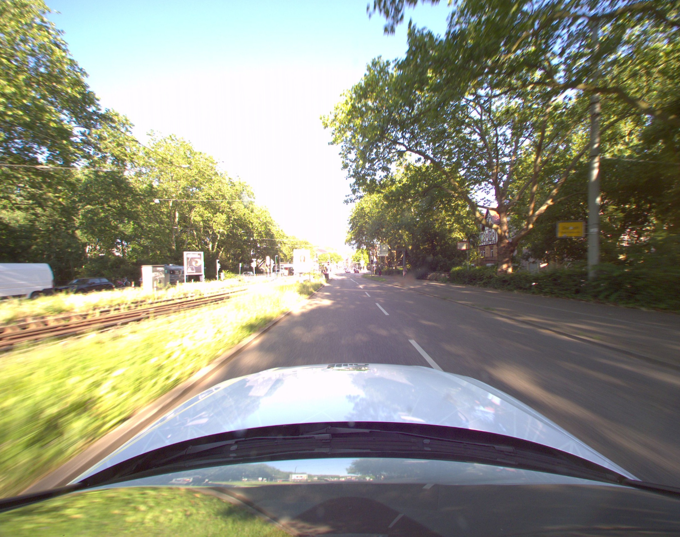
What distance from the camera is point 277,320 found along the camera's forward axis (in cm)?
753

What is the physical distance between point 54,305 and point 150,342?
980 cm

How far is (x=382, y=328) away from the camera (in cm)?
646

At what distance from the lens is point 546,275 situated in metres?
12.0

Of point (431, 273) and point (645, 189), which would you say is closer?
point (645, 189)

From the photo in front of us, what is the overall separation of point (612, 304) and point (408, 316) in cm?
746

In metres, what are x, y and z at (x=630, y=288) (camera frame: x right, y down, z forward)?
(9.51, 0.69, 8.47)

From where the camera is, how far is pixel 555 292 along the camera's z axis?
38.5 feet

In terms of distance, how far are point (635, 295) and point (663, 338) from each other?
4.53 m

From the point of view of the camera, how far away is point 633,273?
27.7 feet

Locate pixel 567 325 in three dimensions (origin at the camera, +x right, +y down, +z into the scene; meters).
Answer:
(5.72, 1.47, 6.53)

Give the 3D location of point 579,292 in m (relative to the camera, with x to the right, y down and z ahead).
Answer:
(10.12, 1.07, 10.98)

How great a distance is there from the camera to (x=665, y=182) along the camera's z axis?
16.1 m

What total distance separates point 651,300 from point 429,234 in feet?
77.4

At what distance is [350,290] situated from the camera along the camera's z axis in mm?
18829

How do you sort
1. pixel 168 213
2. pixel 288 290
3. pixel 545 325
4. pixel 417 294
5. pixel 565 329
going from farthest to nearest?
pixel 168 213 → pixel 417 294 → pixel 288 290 → pixel 545 325 → pixel 565 329

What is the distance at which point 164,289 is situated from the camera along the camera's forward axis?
1786 centimetres

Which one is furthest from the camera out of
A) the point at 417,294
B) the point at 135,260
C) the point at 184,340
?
the point at 135,260

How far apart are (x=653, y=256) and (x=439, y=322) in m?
8.89

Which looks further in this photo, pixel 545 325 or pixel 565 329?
pixel 545 325

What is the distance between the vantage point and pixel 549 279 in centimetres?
1199

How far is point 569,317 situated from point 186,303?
16.4 meters

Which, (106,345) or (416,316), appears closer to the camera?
(106,345)
